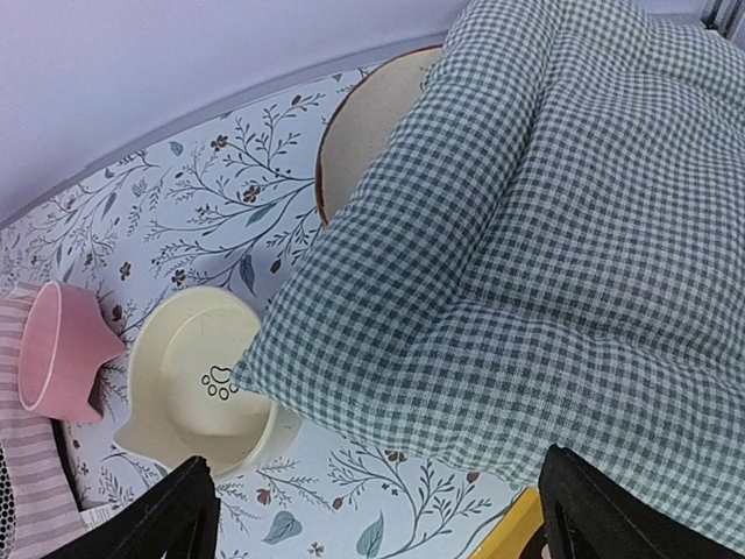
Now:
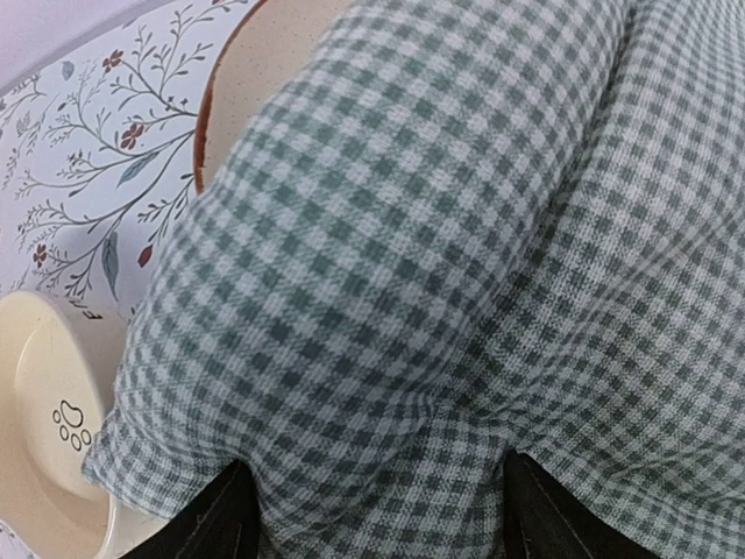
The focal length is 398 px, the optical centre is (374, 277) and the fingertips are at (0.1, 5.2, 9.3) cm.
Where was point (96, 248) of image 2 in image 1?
[233, 266]
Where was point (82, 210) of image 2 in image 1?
[217, 243]
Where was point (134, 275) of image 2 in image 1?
[268, 279]
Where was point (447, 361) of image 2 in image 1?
[460, 263]
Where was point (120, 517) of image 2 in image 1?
[274, 424]
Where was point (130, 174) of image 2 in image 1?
[256, 218]
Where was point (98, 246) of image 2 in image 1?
[235, 264]
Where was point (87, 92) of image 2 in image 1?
[202, 165]
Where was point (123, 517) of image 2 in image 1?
[277, 423]
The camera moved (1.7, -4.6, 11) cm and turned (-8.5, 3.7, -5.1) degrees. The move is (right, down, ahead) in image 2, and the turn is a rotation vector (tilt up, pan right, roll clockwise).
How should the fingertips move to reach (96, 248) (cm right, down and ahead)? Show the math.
Same point in image 1: (233, 266)
Lens distortion: too large to triangulate
Depth by eye ≈ 16.2 cm
Right of the camera ≈ -13.7 cm
Down from the camera ≈ -1.4 cm
From the fingertips = (right, down, depth) - fingertips = (-13.7, -1.4, 16.2) - (0.1, 5.2, 9.3) = (-13.8, -6.6, 6.9) cm
Between the fingers? no
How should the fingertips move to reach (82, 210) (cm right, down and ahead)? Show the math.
Same point in image 1: (217, 243)
Lens distortion: too large to triangulate
Depth by eye ≈ 16.8 cm
Right of the camera ≈ -15.4 cm
Down from the camera ≈ -3.5 cm
From the fingertips = (right, down, depth) - fingertips = (-15.4, -3.5, 16.8) - (0.1, 5.2, 9.3) = (-15.5, -8.7, 7.5) cm
Between the fingers? no
